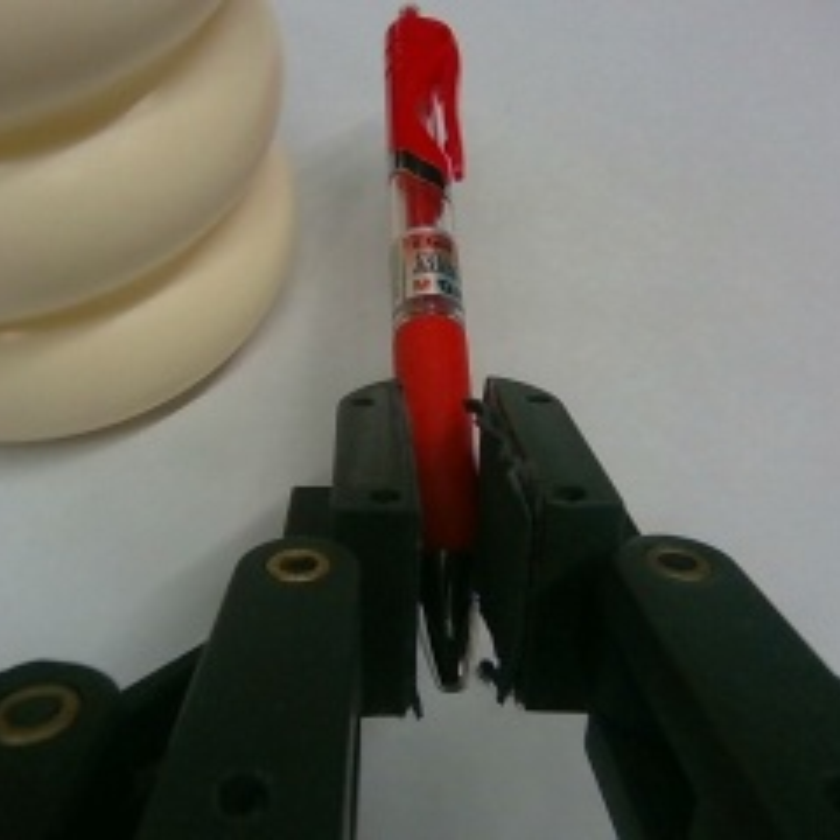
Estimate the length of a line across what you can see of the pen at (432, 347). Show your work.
Physical span ≈ 1.0 cm
Edge pixels: (393, 349), (466, 346)
Span in the image = √((466 - 393)² + (349 - 346)²) = 73 px
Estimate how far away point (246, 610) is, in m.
0.066
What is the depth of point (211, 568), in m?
0.137
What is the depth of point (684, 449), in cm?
15.3
